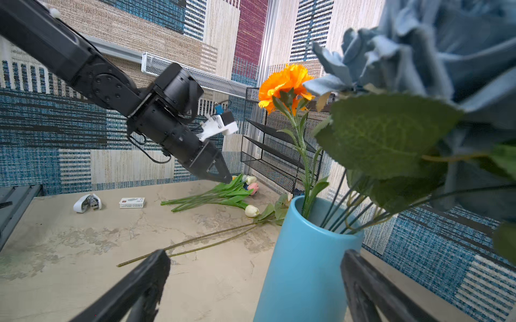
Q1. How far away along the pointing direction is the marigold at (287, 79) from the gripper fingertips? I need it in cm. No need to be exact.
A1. approximately 19 centimetres

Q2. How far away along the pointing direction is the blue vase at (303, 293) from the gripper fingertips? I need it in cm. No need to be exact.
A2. approximately 3 centimetres

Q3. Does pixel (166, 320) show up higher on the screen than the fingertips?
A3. no

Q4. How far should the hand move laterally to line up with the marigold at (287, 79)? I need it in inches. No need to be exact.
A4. 2 inches to the right

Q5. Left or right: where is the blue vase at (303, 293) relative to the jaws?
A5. right

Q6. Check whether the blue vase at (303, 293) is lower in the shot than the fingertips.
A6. yes

